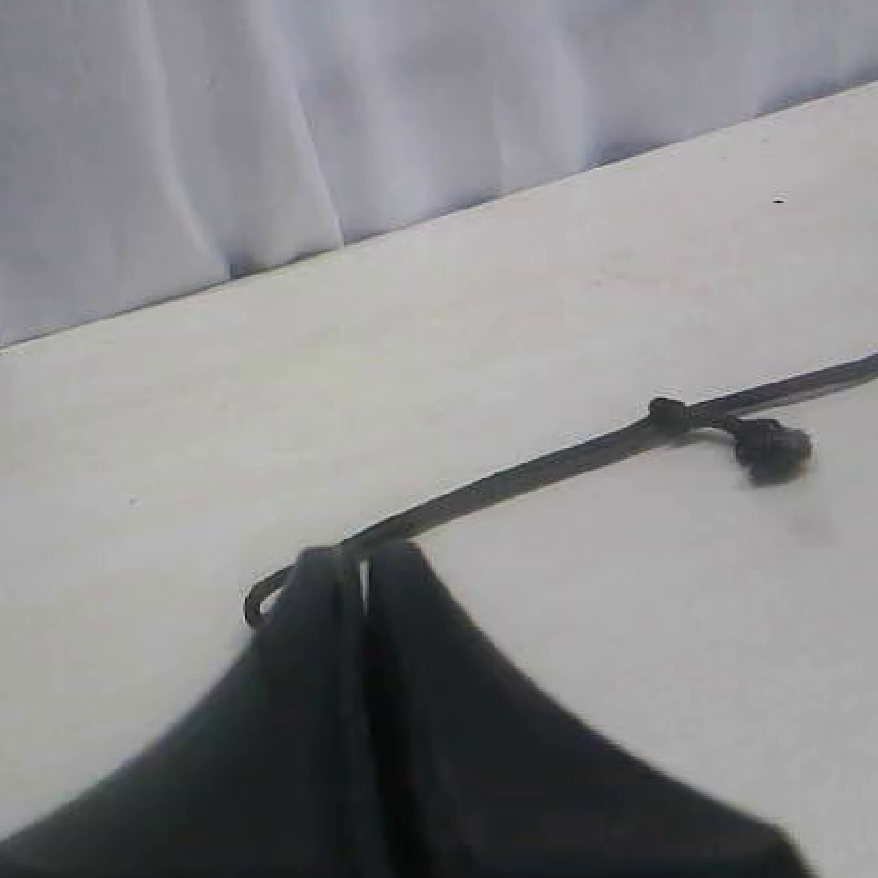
**Question:** How far forward of the tool tip is the frayed knot at x=775, y=450, along the tool axis (millimetres)? Just the number.
**Answer:** 260

**Question:** Relative to the TCP, is the frayed knot at x=775, y=450 off to the right? (Y/N)
**Answer:** Y.

